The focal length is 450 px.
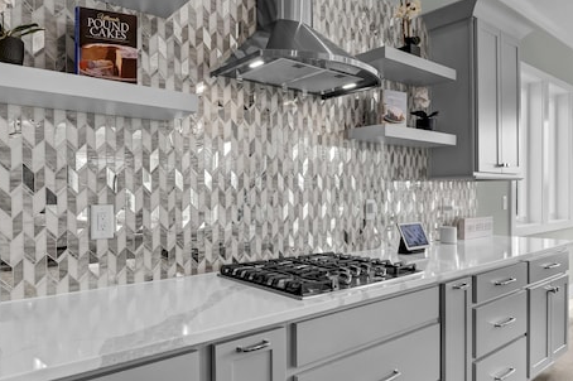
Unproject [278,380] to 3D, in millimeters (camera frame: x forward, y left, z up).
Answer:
(1343, 27, -573)

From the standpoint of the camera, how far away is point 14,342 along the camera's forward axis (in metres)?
1.01

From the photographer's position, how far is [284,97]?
232 centimetres

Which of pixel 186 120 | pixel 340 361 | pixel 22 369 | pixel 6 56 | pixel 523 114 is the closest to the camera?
pixel 22 369

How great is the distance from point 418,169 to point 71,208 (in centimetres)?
233

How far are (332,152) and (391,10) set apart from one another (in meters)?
1.15

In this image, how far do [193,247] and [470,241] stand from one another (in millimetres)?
2255

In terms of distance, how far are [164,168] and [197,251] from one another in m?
0.39

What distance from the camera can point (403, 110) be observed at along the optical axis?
109 inches

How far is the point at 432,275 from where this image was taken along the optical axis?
194cm

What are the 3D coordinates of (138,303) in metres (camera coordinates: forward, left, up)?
(1.42, 0.48, -0.37)

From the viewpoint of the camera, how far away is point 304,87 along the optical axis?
7.66 ft

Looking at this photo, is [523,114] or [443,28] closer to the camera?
[443,28]

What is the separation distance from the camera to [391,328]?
174 cm

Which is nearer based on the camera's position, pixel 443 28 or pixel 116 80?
pixel 116 80

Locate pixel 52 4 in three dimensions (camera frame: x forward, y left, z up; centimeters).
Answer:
(155, 83, 66)

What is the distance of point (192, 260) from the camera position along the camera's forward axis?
6.21ft

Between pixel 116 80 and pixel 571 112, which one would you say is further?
pixel 571 112

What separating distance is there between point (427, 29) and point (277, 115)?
1688 mm

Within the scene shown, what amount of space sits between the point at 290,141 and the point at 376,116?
0.76 metres

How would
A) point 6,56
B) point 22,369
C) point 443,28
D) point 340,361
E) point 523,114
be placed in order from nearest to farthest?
point 22,369, point 6,56, point 340,361, point 443,28, point 523,114

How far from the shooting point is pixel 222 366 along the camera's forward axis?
1.20 m

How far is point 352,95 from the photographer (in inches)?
106
